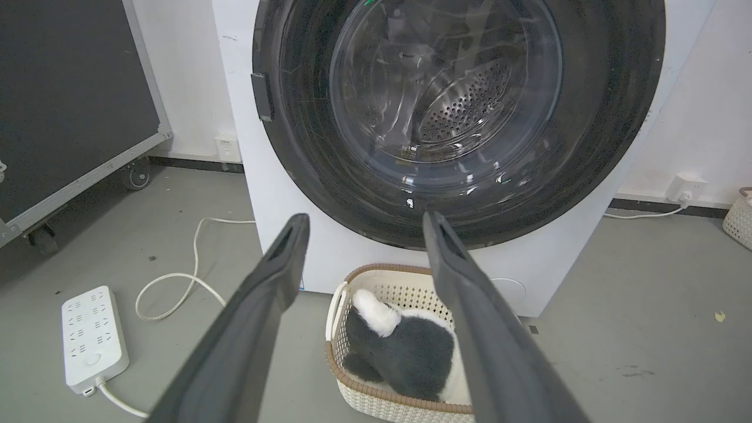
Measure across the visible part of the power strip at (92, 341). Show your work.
Physical size ≈ 11.1 cm
Opposite edges: (63, 348), (122, 334)
Size in the image = √((122 - 63)² + (348 - 334)²) = 61 px
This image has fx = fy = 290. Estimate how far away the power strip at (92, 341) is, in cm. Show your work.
Depth = focal length · physical size / size in the image = 290 · 11.1 / 61 = 52.8 cm
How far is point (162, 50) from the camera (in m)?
0.93
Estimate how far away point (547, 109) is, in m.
0.39
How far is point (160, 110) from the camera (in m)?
1.03
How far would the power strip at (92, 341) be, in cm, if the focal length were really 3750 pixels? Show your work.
Depth = focal length · physical size / size in the image = 3750 · 11.1 / 61 = 682.4 cm
